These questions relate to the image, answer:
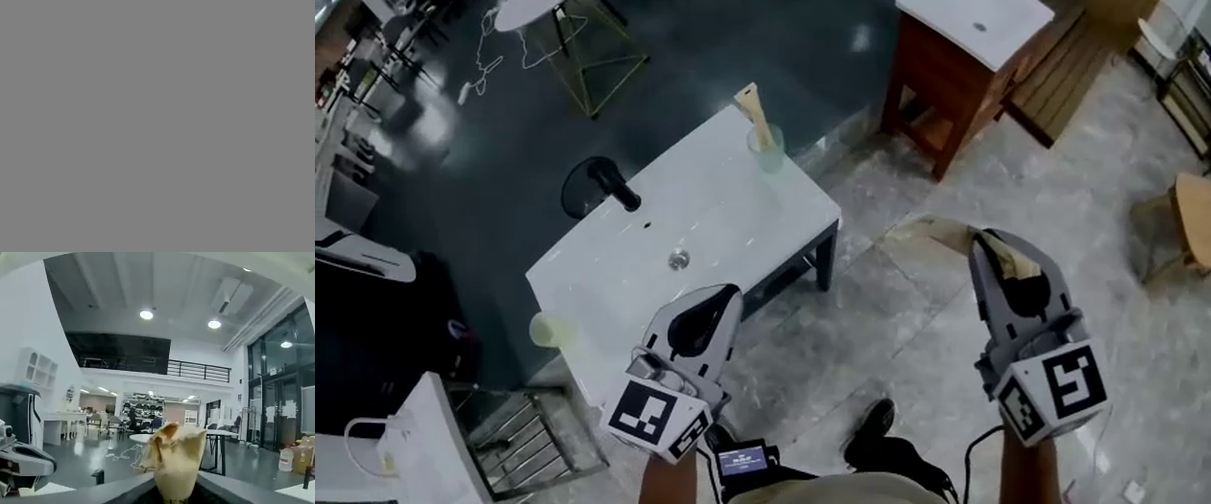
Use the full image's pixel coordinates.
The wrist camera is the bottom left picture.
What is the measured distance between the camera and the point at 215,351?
7.341 meters

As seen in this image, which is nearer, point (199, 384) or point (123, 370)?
point (199, 384)

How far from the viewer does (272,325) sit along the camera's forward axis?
13.880 ft

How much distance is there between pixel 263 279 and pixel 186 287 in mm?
2974

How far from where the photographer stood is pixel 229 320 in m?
6.140

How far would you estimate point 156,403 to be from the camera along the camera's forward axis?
6.739 metres

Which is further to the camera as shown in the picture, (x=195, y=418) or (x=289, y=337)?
(x=195, y=418)

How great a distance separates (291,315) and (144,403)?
687.3 cm

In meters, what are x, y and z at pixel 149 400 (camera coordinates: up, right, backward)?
(-1.040, -0.399, -6.831)

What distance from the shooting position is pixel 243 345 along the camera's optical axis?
606.1 cm

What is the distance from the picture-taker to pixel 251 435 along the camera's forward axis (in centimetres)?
478.9

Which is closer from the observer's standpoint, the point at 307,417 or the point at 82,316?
the point at 307,417

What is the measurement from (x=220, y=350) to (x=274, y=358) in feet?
10.609

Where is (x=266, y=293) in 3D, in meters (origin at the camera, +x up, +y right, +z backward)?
(3.245, 3.766, -4.051)

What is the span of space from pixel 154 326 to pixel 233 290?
4094mm

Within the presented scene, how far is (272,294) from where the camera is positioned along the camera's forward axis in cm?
374.0

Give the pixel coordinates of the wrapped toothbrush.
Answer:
[173, 468]

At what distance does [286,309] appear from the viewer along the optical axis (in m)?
3.410
